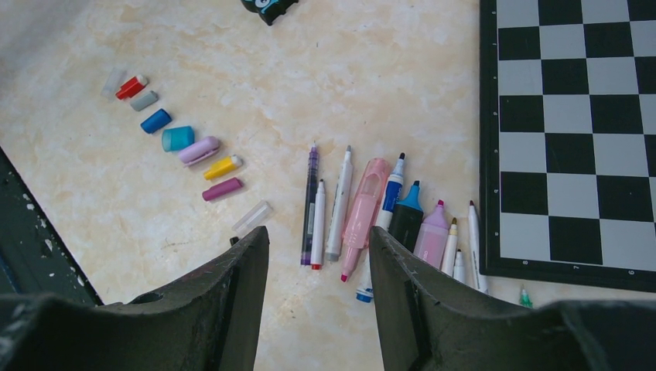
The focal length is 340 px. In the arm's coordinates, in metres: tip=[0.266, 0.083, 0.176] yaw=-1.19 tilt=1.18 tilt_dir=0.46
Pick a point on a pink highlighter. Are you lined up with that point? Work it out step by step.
Pink highlighter: at (370, 192)
Going straight down, the gripper lands at: (355, 262)
Offset right in the picture ≈ 0.016 m
Offset up in the picture ≈ 0.062 m
Picture right, in the arm's axes = (cos(yaw), sin(yaw)) = (cos(-1.19), sin(-1.19)) = (0.372, -0.928)
Picture up, in the arm's axes = (-sin(yaw), cos(yaw)) = (0.928, 0.372)
Move = offset right · picture right + offset up · picture up = 0.016 · (0.372, -0.928) + 0.062 · (0.928, 0.372) = (0.063, 0.008) m
New position = tip + move = (0.266, 0.083) + (0.063, 0.008) = (0.329, 0.091) m
Length of the move = √(0.063² + 0.008²) = 0.064 m
Lined up (within 0.02 m)? 0.064 ≥ 0.02, so no
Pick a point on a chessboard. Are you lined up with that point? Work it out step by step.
Chessboard: at (568, 49)
Going straight down, the gripper lands at: (355, 262)
Offset right in the picture ≈ 0.198 m
Offset up in the picture ≈ 0.180 m
Picture right, in the arm's axes = (cos(yaw), sin(yaw)) = (cos(-1.19), sin(-1.19)) = (0.372, -0.928)
Picture up, in the arm's axes = (-sin(yaw), cos(yaw)) = (0.928, 0.372)
Move = offset right · picture right + offset up · picture up = 0.198 · (0.372, -0.928) + 0.180 · (0.928, 0.372) = (0.241, -0.117) m
New position = tip + move = (0.266, 0.083) + (0.241, -0.117) = (0.507, -0.034) m
Length of the move = √(0.241² + (-0.117)²) = 0.268 m
Lined up (within 0.02 m)? 0.268 ≥ 0.02, so no
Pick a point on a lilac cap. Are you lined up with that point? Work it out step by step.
Lilac cap: at (203, 148)
Going straight down, the gripper lands at: (355, 262)
Offset right in the picture ≈ -0.153 m
Offset up in the picture ≈ 0.117 m
Picture right, in the arm's axes = (cos(yaw), sin(yaw)) = (cos(-1.19), sin(-1.19)) = (0.372, -0.928)
Picture up, in the arm's axes = (-sin(yaw), cos(yaw)) = (0.928, 0.372)
Move = offset right · picture right + offset up · picture up = -0.153 · (0.372, -0.928) + 0.117 · (0.928, 0.372) = (0.052, 0.186) m
New position = tip + move = (0.266, 0.083) + (0.052, 0.186) = (0.318, 0.269) m
Length of the move = √(0.052² + 0.186²) = 0.193 m
Lined up (within 0.02 m)? 0.193 ≥ 0.02, so no
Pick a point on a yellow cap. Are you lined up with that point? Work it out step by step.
Yellow cap: at (230, 162)
Going straight down, the gripper lands at: (355, 262)
Offset right in the picture ≈ -0.125 m
Offset up in the picture ≈ 0.102 m
Picture right, in the arm's axes = (cos(yaw), sin(yaw)) = (cos(-1.19), sin(-1.19)) = (0.372, -0.928)
Picture up, in the arm's axes = (-sin(yaw), cos(yaw)) = (0.928, 0.372)
Move = offset right · picture right + offset up · picture up = -0.125 · (0.372, -0.928) + 0.102 · (0.928, 0.372) = (0.048, 0.154) m
New position = tip + move = (0.266, 0.083) + (0.048, 0.154) = (0.314, 0.237) m
Length of the move = √(0.048² + 0.154²) = 0.161 m
Lined up (within 0.02 m)? 0.161 ≥ 0.02, so no
